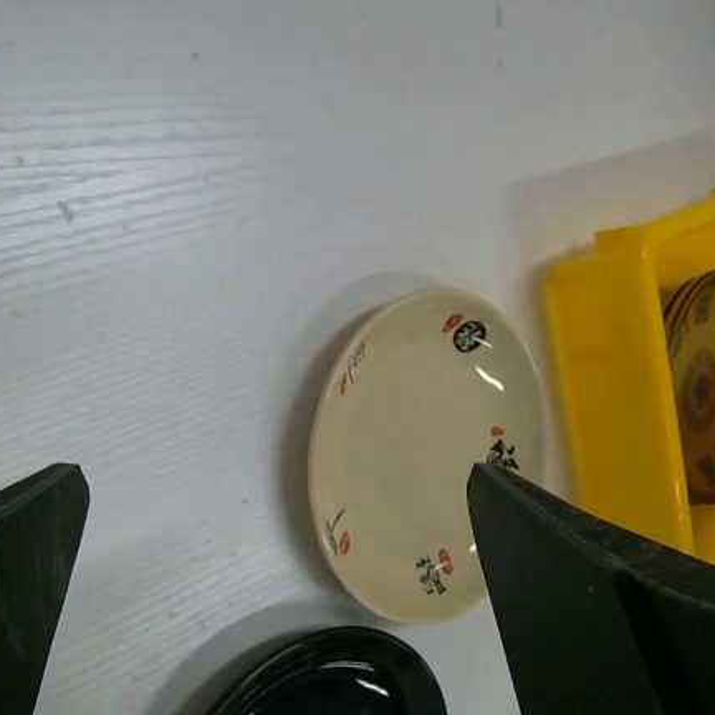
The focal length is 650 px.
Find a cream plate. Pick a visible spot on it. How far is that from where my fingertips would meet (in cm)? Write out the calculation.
Where the fingertips would meet: pixel (273, 477), depth ≈ 14.9 cm
Cream plate: pixel (432, 393), depth ≈ 30.1 cm
Ahead = object depth - fingertip depth = 30.1 - 14.9 = 15.2 cm
Right of the fingertips ≈ 6.8 cm
Down from the fingertips ≈ -2.3 cm
Straight-line distance = sqrt(ahead^2 + right^2 + down^2) = sqrt(15.2^2 + 6.8^2 + (-2.3)^2) = 16.8 cm
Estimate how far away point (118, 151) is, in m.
0.216
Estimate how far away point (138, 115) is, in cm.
21.9
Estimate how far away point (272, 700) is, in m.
0.248
